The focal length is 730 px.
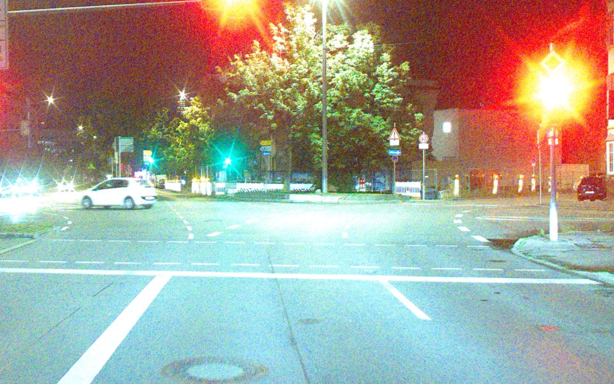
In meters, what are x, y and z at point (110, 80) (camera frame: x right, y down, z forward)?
(-17.70, -9.56, 64.67)

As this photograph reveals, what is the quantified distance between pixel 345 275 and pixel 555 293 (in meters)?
3.16

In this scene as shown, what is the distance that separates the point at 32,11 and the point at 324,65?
1099 inches

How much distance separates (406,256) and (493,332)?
6.94 metres

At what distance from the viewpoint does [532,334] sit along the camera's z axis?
7445mm

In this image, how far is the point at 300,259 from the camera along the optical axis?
13.9 m

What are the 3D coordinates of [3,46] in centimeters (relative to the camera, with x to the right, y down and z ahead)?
(-774, -353, 1818)

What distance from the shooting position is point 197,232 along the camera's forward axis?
2026 centimetres

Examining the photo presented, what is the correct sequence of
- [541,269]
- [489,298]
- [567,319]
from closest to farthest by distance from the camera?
[567,319] < [489,298] < [541,269]

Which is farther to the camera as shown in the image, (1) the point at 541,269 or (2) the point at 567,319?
(1) the point at 541,269

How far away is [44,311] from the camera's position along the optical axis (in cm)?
831

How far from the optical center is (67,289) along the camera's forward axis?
9891 mm

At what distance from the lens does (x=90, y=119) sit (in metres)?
65.8

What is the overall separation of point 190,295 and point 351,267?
399 centimetres

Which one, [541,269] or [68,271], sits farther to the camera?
[541,269]

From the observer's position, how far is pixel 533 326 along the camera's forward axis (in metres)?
7.82

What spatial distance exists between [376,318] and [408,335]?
935mm

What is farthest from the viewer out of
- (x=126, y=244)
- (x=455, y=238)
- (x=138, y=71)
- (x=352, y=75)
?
(x=138, y=71)

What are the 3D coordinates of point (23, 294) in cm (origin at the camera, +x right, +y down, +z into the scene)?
(-368, 127, 932)

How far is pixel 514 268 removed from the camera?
1279 cm

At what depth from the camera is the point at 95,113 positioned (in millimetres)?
65426

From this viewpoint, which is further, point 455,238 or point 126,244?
point 455,238

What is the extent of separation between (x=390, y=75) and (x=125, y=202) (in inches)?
905
